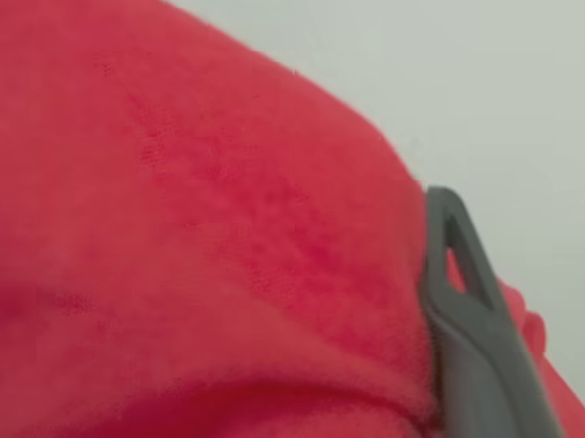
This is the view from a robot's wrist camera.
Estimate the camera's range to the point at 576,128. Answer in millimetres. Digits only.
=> 467
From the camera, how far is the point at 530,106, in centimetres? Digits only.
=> 48.9
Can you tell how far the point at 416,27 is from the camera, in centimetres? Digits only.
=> 54.4
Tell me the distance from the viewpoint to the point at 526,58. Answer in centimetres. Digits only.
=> 48.1
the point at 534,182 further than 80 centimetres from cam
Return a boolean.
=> False
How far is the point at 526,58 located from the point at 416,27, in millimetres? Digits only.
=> 104
